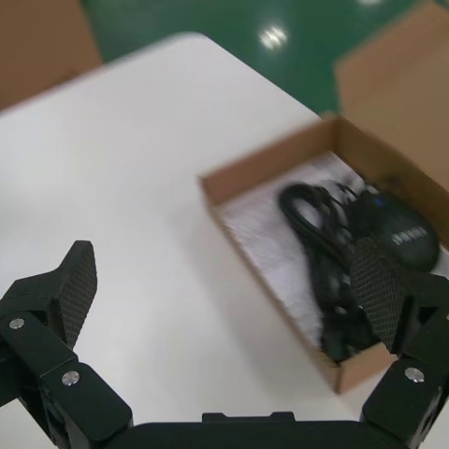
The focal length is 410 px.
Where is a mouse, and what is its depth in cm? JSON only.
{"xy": [384, 220], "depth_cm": 35.9}
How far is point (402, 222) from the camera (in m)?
0.353
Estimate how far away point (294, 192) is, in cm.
41.6
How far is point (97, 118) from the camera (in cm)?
62.1
